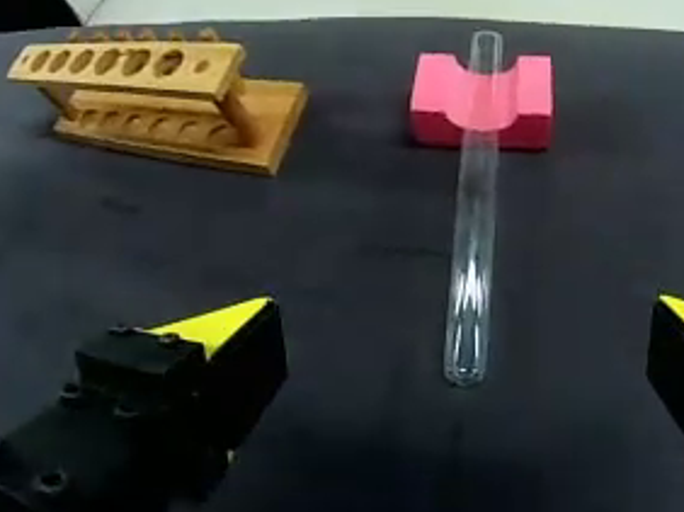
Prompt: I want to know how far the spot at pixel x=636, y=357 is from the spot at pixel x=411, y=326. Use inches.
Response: 4.5

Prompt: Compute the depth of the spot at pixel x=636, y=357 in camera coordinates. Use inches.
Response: 8.7

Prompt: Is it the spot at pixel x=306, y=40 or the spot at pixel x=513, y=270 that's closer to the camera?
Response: spot at pixel x=513, y=270

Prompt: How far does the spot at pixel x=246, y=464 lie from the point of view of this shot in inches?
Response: 10.3

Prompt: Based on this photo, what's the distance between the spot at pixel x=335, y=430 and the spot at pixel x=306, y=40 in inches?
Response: 11.0

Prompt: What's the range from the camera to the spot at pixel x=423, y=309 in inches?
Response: 10.5

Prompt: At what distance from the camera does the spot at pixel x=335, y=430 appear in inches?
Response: 10.0

